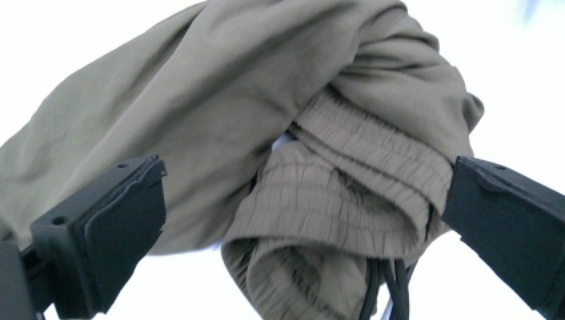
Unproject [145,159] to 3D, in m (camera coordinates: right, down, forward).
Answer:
(-0.040, 0.000, 0.084)

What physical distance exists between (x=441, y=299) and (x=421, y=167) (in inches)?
3.65

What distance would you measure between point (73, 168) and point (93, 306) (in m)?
0.136

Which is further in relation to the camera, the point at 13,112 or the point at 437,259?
the point at 13,112

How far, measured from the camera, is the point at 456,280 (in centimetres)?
18.3

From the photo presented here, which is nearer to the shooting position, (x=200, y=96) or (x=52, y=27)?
(x=200, y=96)

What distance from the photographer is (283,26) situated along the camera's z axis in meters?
0.139

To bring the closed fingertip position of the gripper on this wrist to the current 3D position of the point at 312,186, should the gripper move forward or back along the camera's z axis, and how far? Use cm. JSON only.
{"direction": "forward", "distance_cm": 4.6}

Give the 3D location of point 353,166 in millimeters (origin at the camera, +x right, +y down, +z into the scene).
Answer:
(40, 3, 162)

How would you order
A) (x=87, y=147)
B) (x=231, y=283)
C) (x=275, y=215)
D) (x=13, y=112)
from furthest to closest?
(x=13, y=112) > (x=231, y=283) > (x=87, y=147) > (x=275, y=215)

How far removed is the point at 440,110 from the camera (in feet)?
0.500

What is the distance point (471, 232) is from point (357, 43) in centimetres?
11.6

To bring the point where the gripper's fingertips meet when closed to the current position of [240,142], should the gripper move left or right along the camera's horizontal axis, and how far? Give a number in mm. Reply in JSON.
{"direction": "left", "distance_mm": 35}

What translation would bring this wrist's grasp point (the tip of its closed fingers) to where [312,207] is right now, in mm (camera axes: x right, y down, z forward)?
(6, 17, 39)

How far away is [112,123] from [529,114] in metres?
0.286

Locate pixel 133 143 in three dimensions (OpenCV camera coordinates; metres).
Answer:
(-0.078, -0.009, 0.151)

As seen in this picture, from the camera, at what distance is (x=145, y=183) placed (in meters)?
0.080

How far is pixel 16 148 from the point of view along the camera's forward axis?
16.7 cm

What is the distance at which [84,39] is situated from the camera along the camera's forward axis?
0.270m

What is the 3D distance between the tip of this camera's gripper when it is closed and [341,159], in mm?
58

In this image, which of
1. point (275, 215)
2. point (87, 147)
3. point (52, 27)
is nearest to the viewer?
point (275, 215)

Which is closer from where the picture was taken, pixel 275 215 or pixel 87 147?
pixel 275 215

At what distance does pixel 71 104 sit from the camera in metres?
0.167

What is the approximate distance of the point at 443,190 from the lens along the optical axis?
14.3 cm

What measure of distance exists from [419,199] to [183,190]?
0.129 metres

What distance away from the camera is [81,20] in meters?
0.277

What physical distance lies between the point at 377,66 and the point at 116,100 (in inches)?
6.00
